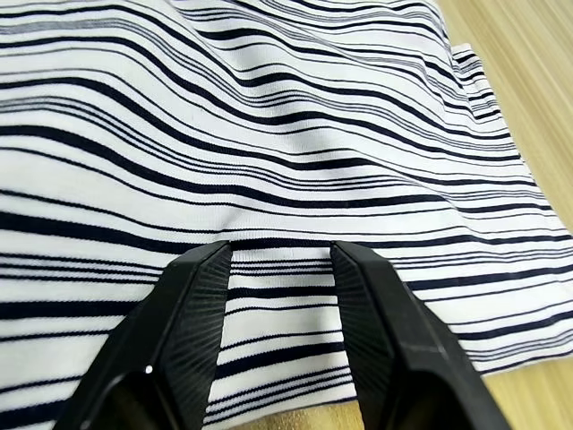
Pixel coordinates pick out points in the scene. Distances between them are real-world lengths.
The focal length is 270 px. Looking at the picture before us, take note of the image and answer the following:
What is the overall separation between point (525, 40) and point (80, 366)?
0.457 metres

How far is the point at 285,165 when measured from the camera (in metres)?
0.124

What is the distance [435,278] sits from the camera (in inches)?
4.82

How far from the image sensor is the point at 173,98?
0.114 metres

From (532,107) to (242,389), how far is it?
0.311m

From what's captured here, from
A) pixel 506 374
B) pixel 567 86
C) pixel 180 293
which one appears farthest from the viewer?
pixel 567 86

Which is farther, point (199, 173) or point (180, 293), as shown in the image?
point (199, 173)

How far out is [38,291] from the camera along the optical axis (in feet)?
0.246

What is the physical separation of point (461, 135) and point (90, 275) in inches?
8.23

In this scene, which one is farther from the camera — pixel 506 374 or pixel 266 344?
pixel 506 374

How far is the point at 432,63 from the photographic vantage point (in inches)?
7.22

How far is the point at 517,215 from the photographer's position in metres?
0.160

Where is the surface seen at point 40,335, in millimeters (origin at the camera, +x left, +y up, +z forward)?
(66, -28, 73)

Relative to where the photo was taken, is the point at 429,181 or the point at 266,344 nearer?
the point at 266,344

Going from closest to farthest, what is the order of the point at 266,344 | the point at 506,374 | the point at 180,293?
the point at 180,293
the point at 266,344
the point at 506,374

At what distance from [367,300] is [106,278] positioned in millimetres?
78

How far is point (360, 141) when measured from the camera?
0.136 meters

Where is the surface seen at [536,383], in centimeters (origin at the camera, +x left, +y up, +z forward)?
(-11.8, -7.2, 12.5)

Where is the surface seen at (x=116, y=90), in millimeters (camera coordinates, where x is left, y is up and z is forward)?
(63, 52, 101)

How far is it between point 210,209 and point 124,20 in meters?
0.087

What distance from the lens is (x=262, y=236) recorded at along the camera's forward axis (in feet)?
0.355

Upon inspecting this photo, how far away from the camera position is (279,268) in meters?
0.107
